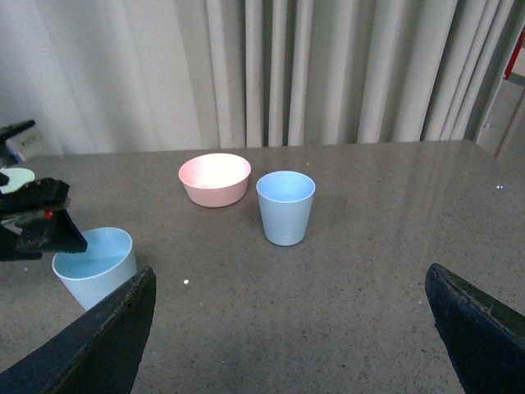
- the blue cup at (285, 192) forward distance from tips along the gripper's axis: 13.1 inches
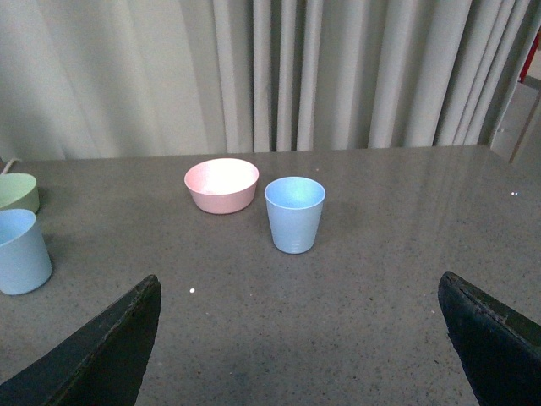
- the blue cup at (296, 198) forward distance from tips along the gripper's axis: 13.1 inches
